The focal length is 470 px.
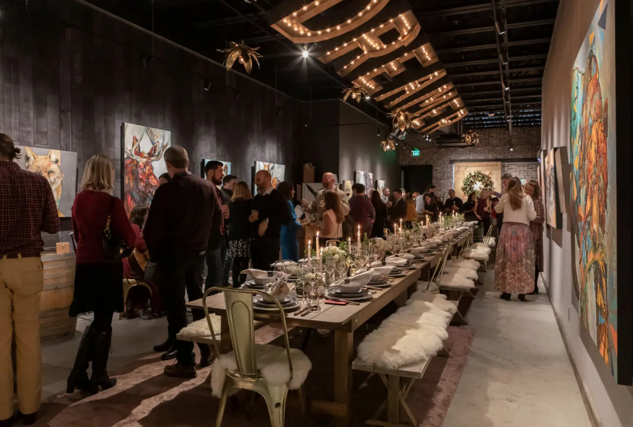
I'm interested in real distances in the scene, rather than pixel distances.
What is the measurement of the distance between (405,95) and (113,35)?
18.6ft

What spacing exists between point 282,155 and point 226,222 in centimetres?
575

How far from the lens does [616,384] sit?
2.40 metres

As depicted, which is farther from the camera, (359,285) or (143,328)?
(143,328)

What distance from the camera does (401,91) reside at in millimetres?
10047

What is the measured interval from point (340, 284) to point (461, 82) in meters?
9.73

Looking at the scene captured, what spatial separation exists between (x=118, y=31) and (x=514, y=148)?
15661mm

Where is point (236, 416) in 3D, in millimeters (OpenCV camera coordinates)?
(-532, 1349, 3102)

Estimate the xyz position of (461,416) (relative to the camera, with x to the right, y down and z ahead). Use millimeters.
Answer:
(970, 1357, 3127)

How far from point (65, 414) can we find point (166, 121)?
17.7 ft

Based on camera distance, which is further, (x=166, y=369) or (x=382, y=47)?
(x=382, y=47)

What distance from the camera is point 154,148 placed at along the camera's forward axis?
7270 mm

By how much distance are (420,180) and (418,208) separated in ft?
24.3

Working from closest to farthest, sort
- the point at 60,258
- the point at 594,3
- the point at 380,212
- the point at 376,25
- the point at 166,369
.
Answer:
1. the point at 594,3
2. the point at 166,369
3. the point at 60,258
4. the point at 376,25
5. the point at 380,212

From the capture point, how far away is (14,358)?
3291 millimetres

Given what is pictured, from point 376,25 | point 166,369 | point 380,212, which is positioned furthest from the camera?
point 380,212

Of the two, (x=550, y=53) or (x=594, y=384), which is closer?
(x=594, y=384)

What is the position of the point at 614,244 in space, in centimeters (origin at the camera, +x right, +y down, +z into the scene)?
(120, 13, 188)

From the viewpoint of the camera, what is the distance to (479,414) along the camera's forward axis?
316 centimetres

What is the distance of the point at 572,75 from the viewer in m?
3.63

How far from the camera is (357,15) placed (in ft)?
17.5

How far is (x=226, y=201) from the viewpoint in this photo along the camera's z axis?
20.1 ft

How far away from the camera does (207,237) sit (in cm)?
389
